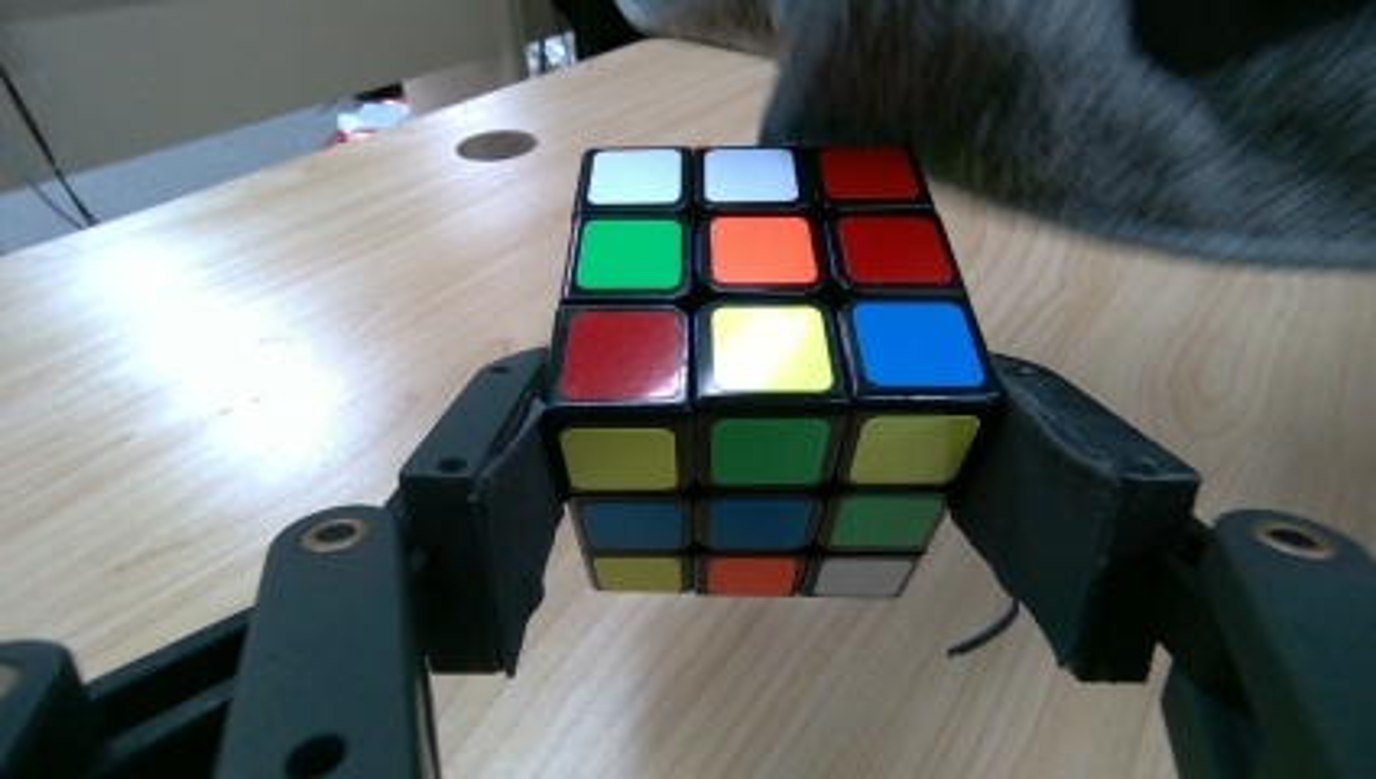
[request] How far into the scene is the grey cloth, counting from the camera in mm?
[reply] 125 mm.
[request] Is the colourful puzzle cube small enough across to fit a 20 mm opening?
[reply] No.
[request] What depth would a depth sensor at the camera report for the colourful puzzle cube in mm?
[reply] 85 mm.
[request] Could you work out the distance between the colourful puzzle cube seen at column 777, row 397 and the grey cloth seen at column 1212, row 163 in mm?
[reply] 101 mm.
